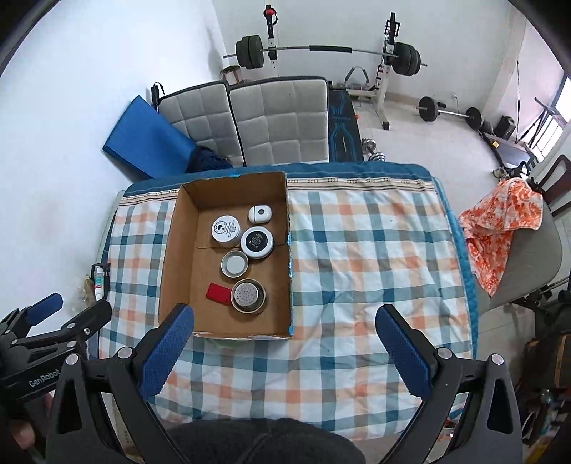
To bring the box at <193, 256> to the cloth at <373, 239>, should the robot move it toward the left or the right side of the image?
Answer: right
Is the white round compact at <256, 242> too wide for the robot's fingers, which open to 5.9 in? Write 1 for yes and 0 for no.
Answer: 0
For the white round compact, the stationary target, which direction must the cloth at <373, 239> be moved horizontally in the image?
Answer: left
